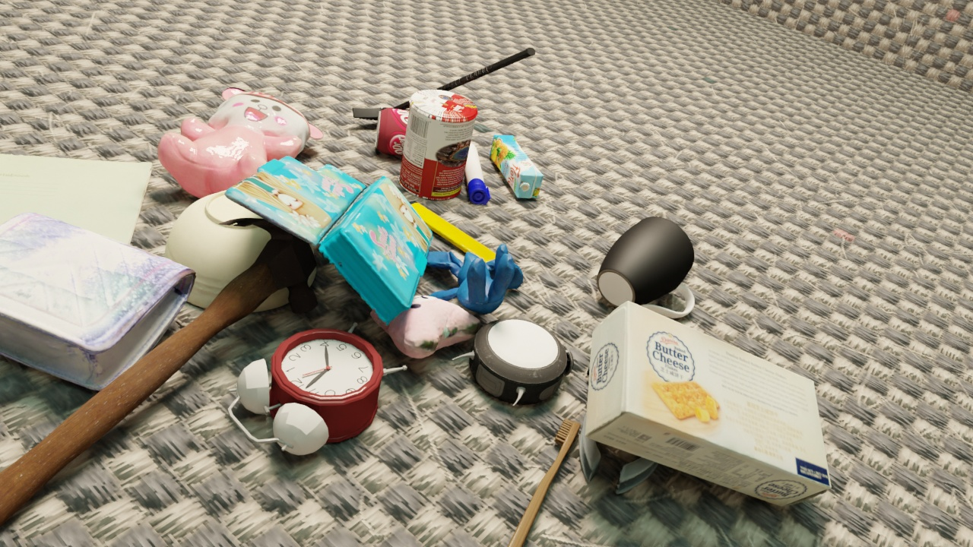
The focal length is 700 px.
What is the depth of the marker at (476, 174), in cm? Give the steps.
Edges: (469, 144), (486, 203)
Actual size across the view: about 8.5 cm
Size in pixels = sqrt((486 - 469)^2 + (203 - 144)^2) = 61 px
Depth = focal length * actual size / size in pixels = 700 * 8.5 / 61 = 97.5 cm
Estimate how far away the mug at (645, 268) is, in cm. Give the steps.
Edges: (659, 216), (659, 313)
Actual size across the view: about 11.0 cm
Size in pixels = 313 - 216 = 97 px
Depth = focal length * actual size / size in pixels = 700 * 11.0 / 97 = 79.4 cm
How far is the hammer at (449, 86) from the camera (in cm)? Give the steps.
Edges: (354, 116), (534, 54)
Actual size across the view: about 25.4 cm
Size in pixels = sqrt((534 - 354)^2 + (116 - 54)^2) = 190 px
Depth = focal length * actual size / size in pixels = 700 * 25.4 / 190 = 93.6 cm
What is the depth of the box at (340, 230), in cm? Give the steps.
Edges: (247, 177), (410, 307)
Actual size across the view: about 20.4 cm
Size in pixels = sqrt((410 - 247)^2 + (307 - 177)^2) = 208 px
Depth = focal length * actual size / size in pixels = 700 * 20.4 / 208 = 68.7 cm
